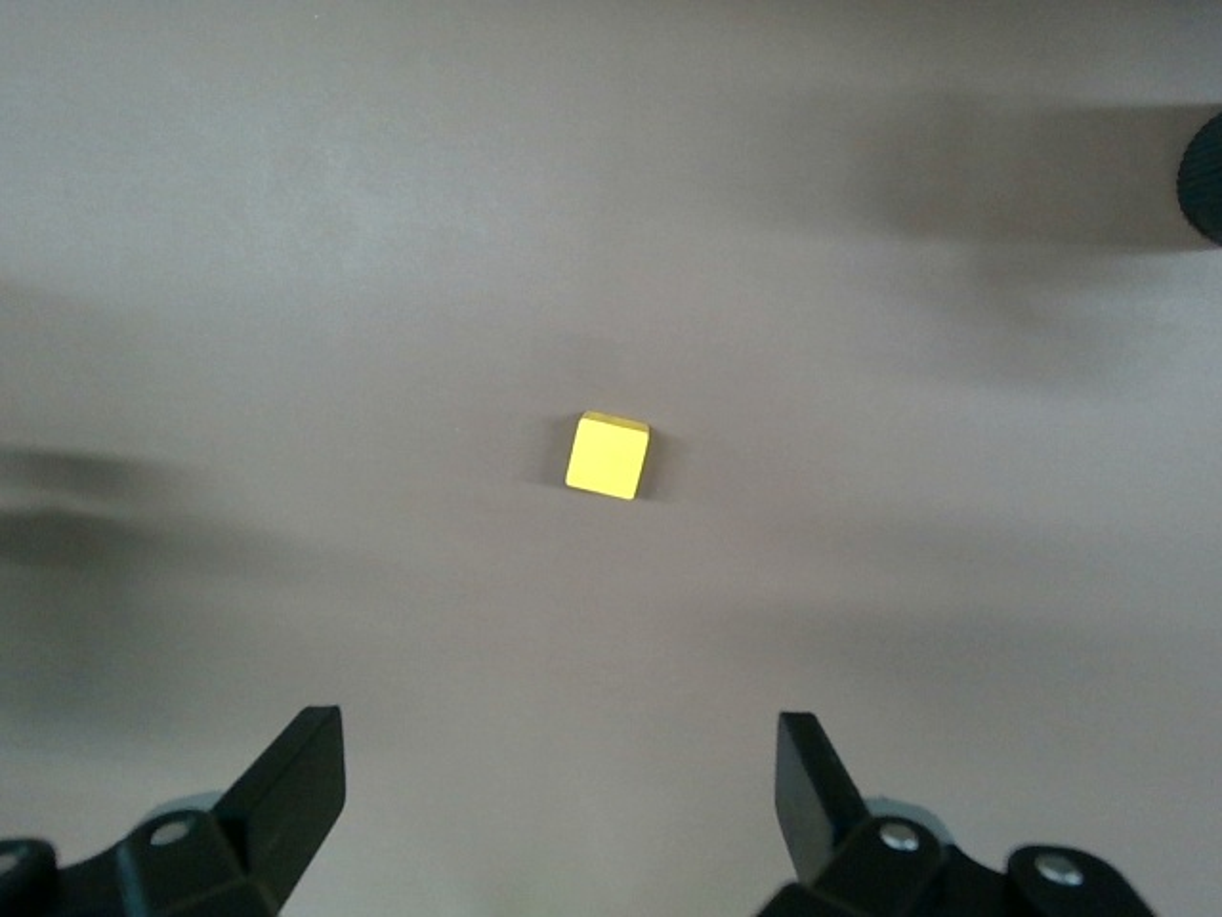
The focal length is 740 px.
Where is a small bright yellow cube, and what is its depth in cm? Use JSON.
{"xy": [608, 444], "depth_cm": 51.7}
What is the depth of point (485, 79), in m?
0.52
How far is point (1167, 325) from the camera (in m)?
0.53
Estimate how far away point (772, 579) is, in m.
0.58
